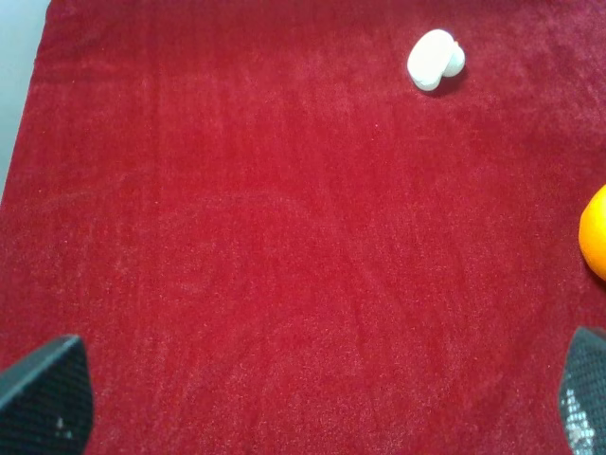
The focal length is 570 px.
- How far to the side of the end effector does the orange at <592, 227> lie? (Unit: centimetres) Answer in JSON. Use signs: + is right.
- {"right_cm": 18.6}
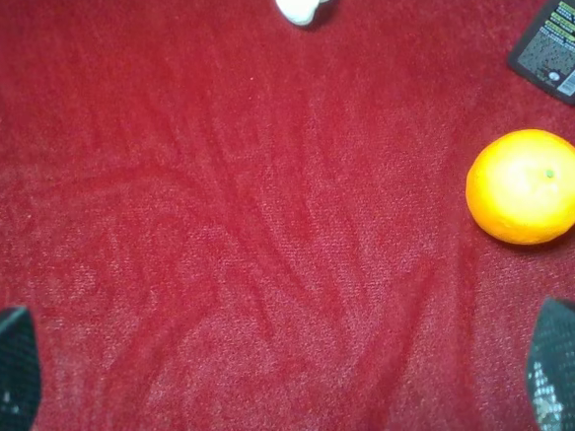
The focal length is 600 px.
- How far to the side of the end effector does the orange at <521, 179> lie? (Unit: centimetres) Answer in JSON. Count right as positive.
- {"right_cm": 16.1}
